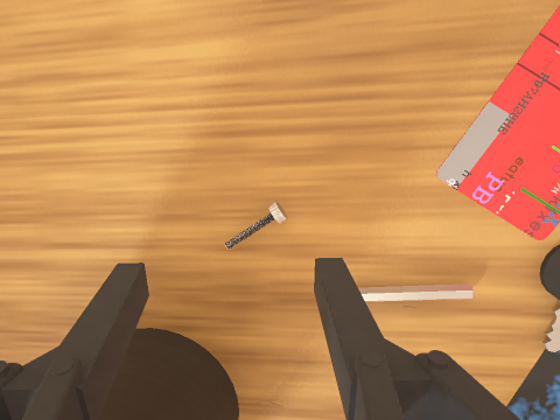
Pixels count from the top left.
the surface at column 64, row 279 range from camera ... 0.201 meters
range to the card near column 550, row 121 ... 0.167 meters
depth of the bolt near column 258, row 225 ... 0.180 meters
